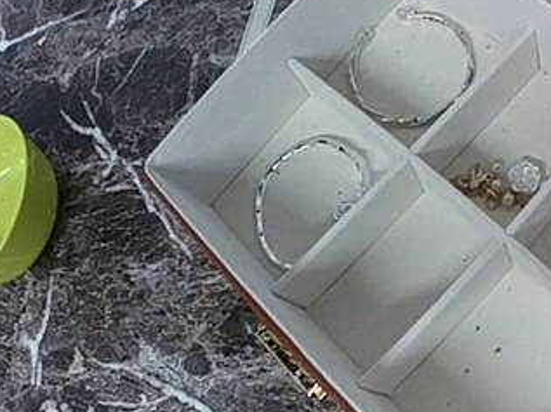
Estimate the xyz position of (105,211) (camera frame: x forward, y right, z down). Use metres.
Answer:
(0.357, -0.105, 0.003)

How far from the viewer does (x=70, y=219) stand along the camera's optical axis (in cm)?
36.7

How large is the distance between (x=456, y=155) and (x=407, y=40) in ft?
0.239

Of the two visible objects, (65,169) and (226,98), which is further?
(65,169)

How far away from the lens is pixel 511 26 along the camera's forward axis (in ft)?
0.811

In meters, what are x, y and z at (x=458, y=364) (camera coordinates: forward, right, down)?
(0.237, 0.077, 0.067)

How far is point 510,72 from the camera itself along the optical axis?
24.4 centimetres

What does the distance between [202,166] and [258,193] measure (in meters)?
0.033

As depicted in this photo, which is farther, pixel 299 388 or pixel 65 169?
pixel 65 169

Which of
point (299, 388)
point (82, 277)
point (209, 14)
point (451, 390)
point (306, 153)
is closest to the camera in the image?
point (451, 390)

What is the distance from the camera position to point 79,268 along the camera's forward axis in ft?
1.154

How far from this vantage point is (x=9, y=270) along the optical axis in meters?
0.337

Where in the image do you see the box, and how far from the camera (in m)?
[513,393], 0.223 m

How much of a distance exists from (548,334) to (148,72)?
0.286 meters

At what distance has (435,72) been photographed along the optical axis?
11.22 inches

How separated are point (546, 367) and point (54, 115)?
355mm

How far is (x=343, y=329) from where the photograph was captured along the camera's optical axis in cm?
26.3

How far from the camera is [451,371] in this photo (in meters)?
0.237
